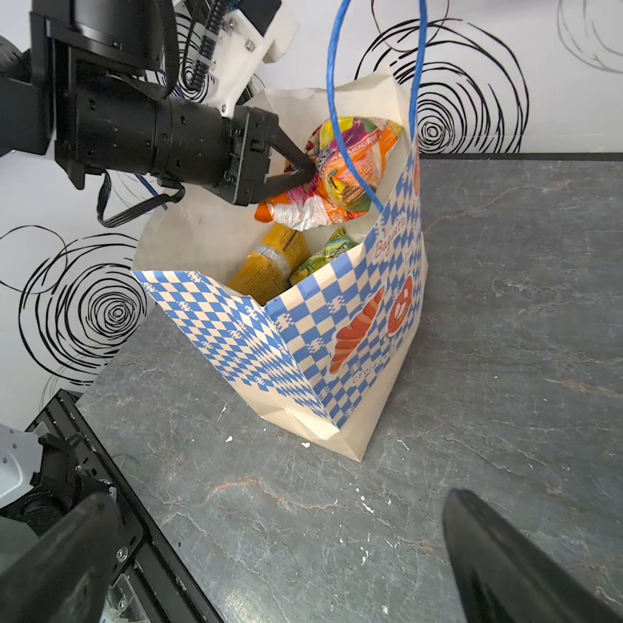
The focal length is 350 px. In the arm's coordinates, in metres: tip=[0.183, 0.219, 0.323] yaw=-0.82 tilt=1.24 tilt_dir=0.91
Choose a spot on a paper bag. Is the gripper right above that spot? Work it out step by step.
Paper bag: pixel (309, 355)
Spot straight below the gripper: (429, 599)
Offset right in the image ≈ -0.021 m
Offset up in the image ≈ 0.115 m
Image right, in the arm's axes = (cos(yaw), sin(yaw)) = (cos(-0.82), sin(-0.82)) = (0.682, -0.731)
Image up, in the arm's axes = (-sin(yaw), cos(yaw)) = (0.731, 0.682)
Move = offset right * image right + offset up * image up = -0.021 * (0.682, -0.731) + 0.115 * (0.731, 0.682) = (0.070, 0.094) m
Goal = tip + move = (0.183, 0.219) + (0.070, 0.094) = (0.253, 0.313) m
Length of the move = sqrt(0.070^2 + 0.094^2) = 0.117 m
Lined up (within 0.02 m)? 0.117 >= 0.02, so no
